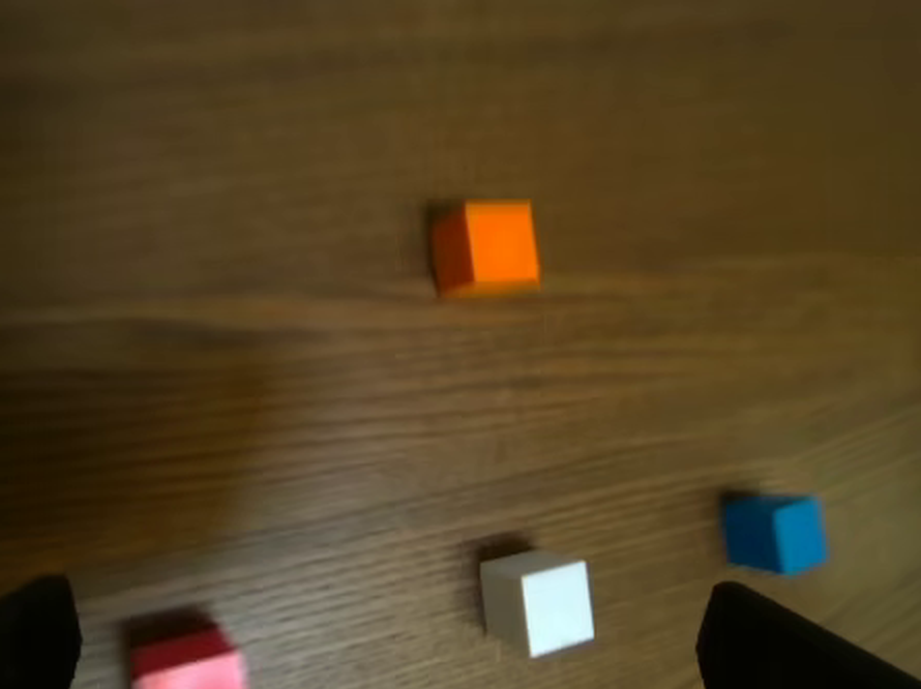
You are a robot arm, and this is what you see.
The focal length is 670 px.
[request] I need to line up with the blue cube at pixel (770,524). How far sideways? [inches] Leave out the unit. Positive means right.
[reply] +6
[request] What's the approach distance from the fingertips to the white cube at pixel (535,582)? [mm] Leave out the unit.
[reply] 95
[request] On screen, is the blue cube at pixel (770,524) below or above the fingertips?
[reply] Above.
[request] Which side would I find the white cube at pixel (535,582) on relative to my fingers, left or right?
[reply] right
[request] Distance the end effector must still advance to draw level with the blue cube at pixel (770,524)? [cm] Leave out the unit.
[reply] 15
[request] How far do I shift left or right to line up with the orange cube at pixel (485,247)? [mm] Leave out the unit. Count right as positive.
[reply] +25
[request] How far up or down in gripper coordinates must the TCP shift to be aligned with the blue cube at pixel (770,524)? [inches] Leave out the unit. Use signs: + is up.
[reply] -4
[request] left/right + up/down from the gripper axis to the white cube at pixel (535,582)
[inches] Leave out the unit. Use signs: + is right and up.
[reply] [+2, -3]
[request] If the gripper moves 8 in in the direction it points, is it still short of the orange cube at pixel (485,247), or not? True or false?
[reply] False.
